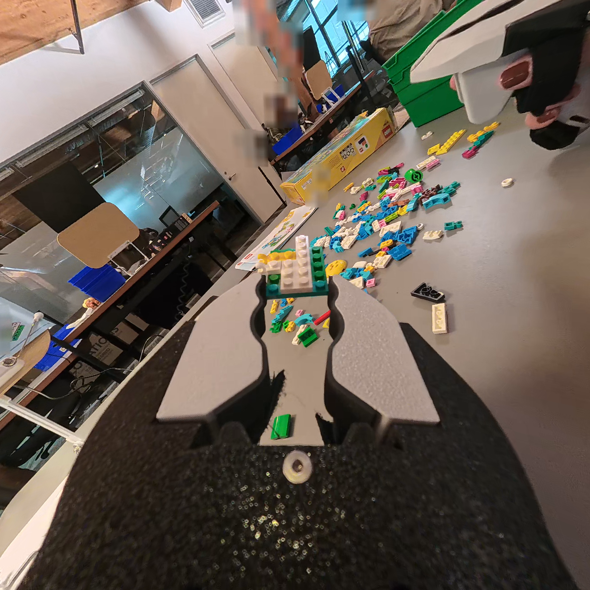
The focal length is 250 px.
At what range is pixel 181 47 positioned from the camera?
3504 mm

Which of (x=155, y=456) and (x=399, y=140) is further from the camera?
(x=399, y=140)

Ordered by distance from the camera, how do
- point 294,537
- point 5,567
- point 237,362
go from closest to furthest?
point 294,537, point 237,362, point 5,567

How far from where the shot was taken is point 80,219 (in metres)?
1.297

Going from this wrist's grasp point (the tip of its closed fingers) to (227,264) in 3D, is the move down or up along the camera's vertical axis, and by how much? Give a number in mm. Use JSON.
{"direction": "up", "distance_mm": 493}

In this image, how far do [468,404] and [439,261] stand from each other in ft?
0.587

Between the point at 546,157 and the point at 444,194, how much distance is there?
0.080 m

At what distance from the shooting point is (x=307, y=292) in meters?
0.124

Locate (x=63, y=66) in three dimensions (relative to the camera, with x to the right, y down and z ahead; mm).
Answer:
(-2637, -2599, 2819)

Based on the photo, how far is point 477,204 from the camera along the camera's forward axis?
23.5 centimetres

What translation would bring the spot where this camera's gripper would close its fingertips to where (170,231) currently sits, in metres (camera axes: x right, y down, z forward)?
(-0.825, -0.412, 1.499)

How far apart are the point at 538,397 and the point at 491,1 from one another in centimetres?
25.3

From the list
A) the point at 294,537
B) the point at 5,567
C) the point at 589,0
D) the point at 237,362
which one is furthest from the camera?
the point at 5,567

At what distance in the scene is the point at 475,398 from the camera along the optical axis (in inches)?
2.64

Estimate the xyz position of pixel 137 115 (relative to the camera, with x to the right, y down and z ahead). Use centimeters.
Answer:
(-211.7, -242.4, 333.4)

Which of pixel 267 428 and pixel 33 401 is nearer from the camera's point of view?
pixel 267 428

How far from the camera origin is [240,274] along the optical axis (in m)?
0.567

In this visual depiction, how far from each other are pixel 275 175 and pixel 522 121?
4.651 metres

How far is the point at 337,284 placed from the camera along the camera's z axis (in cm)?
11.7

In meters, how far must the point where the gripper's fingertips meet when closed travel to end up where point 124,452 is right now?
0.106

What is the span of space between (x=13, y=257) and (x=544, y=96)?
4224 millimetres

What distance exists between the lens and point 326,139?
8.479 feet

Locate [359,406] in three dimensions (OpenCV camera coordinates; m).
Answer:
(0.017, 0.029, 0.066)

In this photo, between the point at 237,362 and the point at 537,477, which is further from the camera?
the point at 537,477

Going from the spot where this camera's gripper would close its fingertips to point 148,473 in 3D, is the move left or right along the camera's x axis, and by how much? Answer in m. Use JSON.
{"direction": "left", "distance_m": 0.031}

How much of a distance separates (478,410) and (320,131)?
2.787 m

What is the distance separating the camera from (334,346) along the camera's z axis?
0.083 meters
